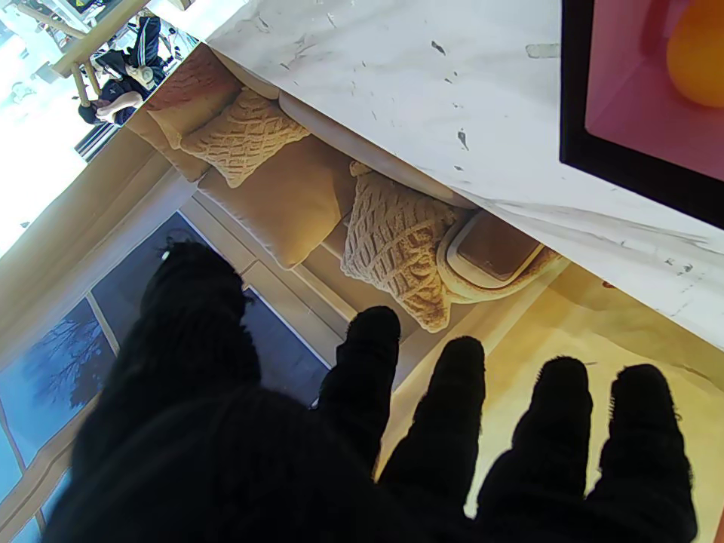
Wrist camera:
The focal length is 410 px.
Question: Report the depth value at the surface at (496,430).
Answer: Its depth is about 43.4 centimetres.

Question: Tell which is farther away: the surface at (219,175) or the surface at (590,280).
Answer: It would be the surface at (219,175).

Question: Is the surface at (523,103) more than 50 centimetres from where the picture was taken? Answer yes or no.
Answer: no

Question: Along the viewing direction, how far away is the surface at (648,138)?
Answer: Maybe 14.5 centimetres.

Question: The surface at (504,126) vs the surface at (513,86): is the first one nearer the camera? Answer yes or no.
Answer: no

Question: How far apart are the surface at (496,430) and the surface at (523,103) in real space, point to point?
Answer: About 33.2 centimetres, straight-line.

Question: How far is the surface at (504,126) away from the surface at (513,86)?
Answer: Just about 4.4 centimetres.

